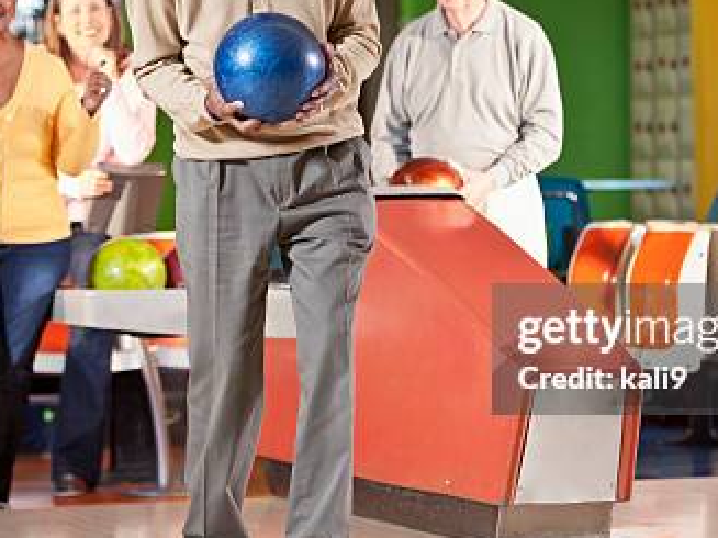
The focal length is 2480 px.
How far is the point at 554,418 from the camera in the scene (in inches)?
203

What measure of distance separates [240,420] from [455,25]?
217cm

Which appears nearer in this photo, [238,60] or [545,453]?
[238,60]

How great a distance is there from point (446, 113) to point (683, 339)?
191 cm

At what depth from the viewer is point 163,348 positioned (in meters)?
7.77

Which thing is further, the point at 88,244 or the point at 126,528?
the point at 88,244

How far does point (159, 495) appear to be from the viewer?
7643 mm

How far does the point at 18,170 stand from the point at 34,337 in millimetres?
442

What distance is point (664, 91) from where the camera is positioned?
54.3 feet

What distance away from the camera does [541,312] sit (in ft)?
17.1

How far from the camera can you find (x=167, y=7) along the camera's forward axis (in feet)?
14.5

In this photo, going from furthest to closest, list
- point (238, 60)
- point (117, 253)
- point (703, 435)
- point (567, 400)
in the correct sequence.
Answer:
point (703, 435) → point (117, 253) → point (567, 400) → point (238, 60)

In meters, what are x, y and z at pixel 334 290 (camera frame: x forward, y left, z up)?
(4.38, 0.04, -0.04)

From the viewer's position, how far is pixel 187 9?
441 centimetres

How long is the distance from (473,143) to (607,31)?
35.8ft

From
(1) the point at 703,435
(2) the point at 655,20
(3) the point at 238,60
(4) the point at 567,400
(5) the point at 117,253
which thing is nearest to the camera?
(3) the point at 238,60

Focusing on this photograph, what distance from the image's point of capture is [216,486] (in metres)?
4.45

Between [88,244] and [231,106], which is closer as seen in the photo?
[231,106]

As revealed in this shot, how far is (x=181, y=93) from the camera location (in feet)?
14.2

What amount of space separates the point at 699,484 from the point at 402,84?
1284mm

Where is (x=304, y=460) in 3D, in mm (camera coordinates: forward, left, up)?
(4405, 97, -338)

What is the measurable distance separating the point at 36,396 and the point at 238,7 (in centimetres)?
541

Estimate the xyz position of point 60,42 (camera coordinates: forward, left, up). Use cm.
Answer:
(757, 91, 69)
